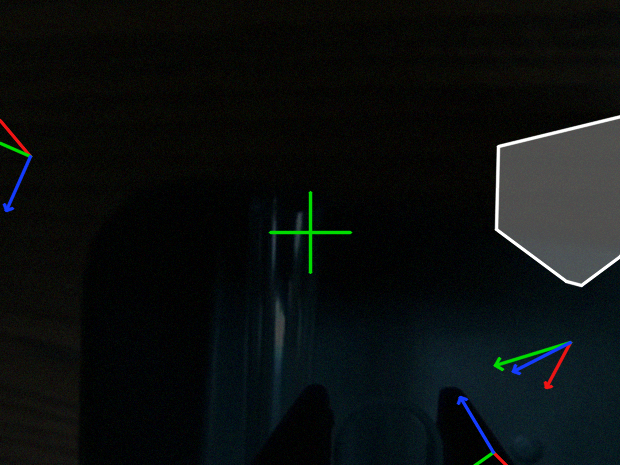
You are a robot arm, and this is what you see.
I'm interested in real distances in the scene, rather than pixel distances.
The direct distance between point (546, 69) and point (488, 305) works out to 6 centimetres.
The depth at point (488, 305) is 14 centimetres.
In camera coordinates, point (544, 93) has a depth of 13 centimetres.
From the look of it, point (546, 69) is 13 centimetres from the camera.
